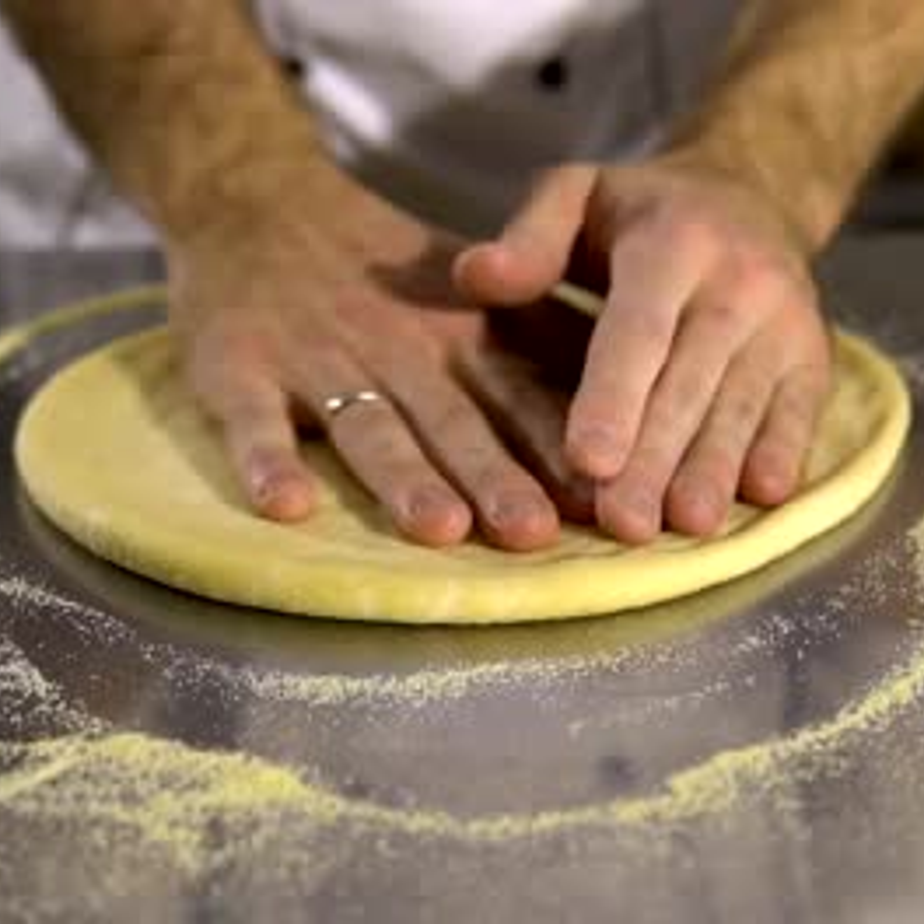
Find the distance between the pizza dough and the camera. 1041mm
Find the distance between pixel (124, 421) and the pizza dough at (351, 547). 145mm
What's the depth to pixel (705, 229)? 1109mm
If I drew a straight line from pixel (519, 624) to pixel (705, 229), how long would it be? 179mm
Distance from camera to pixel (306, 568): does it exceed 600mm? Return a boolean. true
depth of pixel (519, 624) 1015mm
